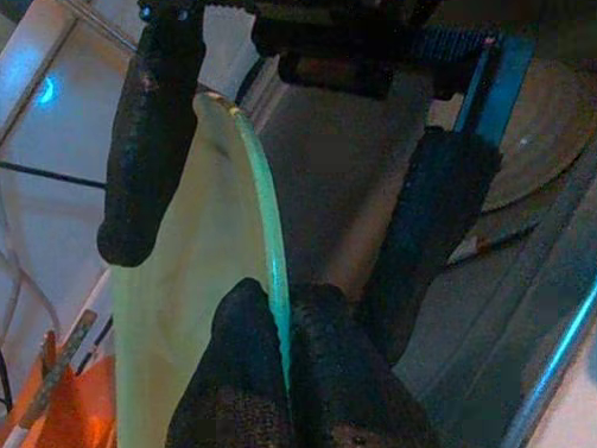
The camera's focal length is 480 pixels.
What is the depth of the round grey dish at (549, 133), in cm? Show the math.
Actual span ≈ 11.4 cm
Endpoints: (526, 197), (573, 69)
Apparent span = √((573 − 526)² + (197 − 69)²) = 136 px
Depth = focal length × actual span ÷ apparent span = 480 × 11.4 ÷ 136 = 40.2 cm
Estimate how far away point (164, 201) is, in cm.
16.0
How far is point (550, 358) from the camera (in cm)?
12.7
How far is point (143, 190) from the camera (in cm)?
15.1
